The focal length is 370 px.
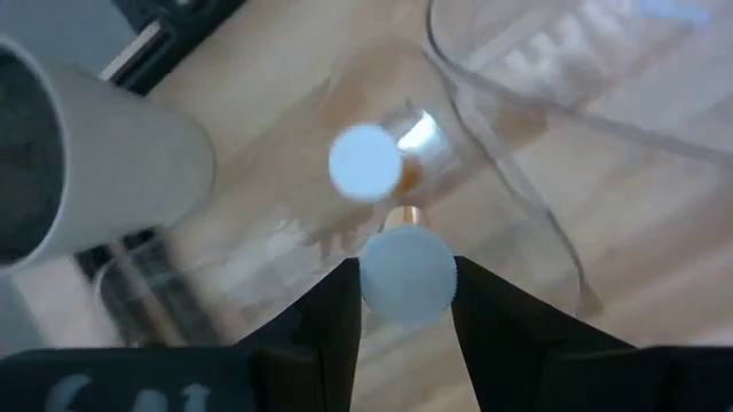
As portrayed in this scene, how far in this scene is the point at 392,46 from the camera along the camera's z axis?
0.929ft

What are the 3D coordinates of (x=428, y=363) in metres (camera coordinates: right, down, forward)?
(0.047, 0.123, 0.295)

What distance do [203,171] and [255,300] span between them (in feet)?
0.39

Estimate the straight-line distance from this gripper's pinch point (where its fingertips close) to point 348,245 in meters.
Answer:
0.20

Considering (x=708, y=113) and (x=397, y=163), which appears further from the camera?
(x=708, y=113)

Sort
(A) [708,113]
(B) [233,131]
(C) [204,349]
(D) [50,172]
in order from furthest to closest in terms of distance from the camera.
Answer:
(B) [233,131]
(A) [708,113]
(D) [50,172]
(C) [204,349]

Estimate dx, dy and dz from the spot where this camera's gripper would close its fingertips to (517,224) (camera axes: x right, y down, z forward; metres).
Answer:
(0.098, -0.008, 0.163)

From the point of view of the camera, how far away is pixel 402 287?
0.10 meters

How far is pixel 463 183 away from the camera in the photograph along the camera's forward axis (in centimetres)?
27.9

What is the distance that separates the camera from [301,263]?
313 mm

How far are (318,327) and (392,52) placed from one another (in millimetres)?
262

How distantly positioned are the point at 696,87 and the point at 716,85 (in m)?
0.01

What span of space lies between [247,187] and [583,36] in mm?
280

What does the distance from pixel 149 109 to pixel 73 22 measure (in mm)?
176

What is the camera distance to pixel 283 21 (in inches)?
11.86

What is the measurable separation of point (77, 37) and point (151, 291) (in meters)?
0.24

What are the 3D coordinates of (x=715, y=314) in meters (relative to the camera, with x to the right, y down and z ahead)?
(0.234, 0.071, 0.248)

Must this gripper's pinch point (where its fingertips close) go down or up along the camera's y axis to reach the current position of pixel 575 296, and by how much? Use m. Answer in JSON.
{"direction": "down", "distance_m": 0.044}

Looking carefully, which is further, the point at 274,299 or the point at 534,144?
the point at 274,299

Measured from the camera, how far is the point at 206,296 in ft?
1.10

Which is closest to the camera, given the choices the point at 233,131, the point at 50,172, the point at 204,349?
the point at 204,349

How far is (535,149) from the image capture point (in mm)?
266

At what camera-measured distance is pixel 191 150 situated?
0.956ft

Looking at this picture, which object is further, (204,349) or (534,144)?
(534,144)

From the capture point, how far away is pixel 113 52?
0.33 m

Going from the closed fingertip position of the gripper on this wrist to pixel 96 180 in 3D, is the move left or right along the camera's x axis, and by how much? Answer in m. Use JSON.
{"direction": "left", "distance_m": 0.164}

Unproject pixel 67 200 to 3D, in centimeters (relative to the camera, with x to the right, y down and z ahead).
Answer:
(-15.7, -0.5, 19.0)
